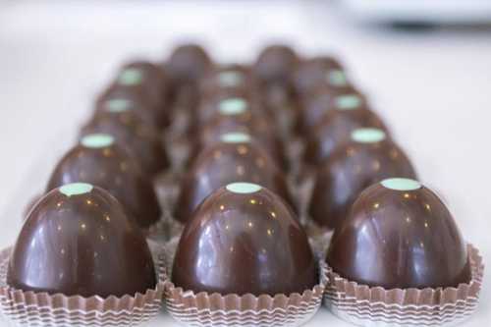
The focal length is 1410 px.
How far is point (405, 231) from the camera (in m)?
0.305
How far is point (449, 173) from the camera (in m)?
0.420
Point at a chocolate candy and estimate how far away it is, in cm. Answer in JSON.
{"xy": [81, 247], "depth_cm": 30.1}
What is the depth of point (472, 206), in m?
0.382
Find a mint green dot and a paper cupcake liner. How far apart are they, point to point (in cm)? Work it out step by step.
Mint green dot: at (401, 184), depth ≈ 31.6 cm
Paper cupcake liner: at (405, 301), depth ≈ 30.2 cm
Difference across the image ≈ 2.5 cm
Depth difference = 31.6 − 30.2 = 1.4 cm
Straight-line distance = √(difference across the image² + depth difference²) = √(2.5² + 1.4²) = 2.9 cm
